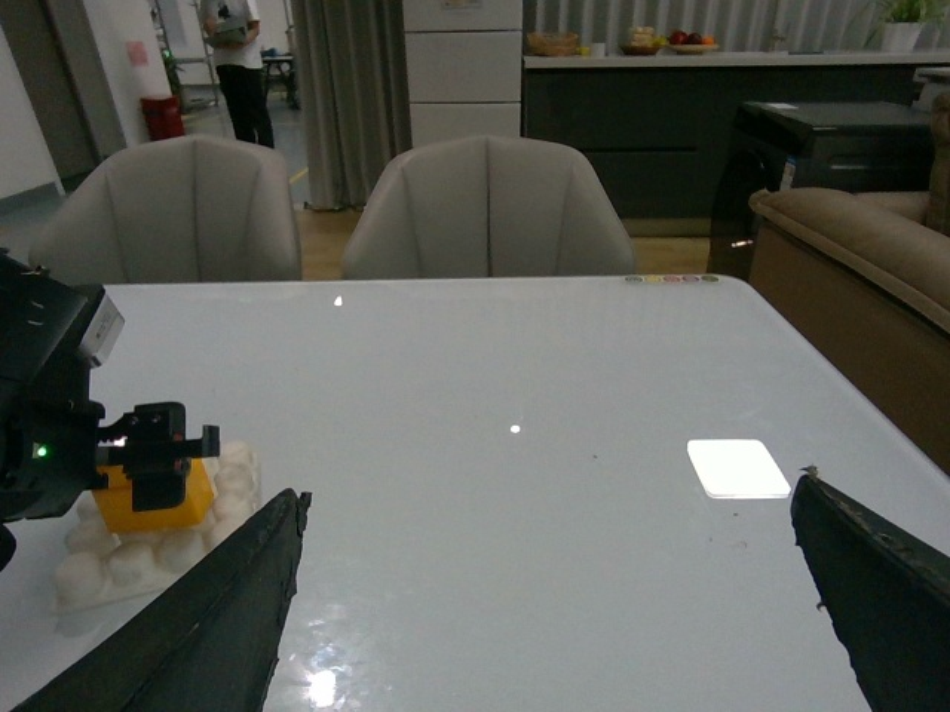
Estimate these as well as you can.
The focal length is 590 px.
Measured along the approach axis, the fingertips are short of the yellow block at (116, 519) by 8.1 inches.
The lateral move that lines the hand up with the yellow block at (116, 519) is 9.7 inches left.
